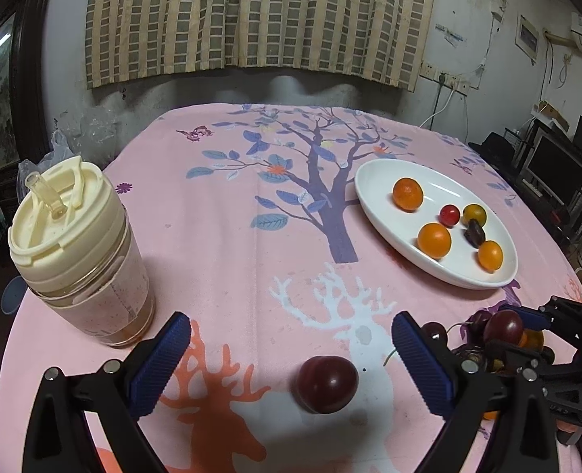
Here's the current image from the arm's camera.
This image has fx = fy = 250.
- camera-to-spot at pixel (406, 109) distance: 100.1 cm.
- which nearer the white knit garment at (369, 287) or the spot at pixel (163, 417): Not in the image.
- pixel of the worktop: (234, 243)
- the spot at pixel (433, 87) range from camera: 91.5 cm.
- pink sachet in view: No.
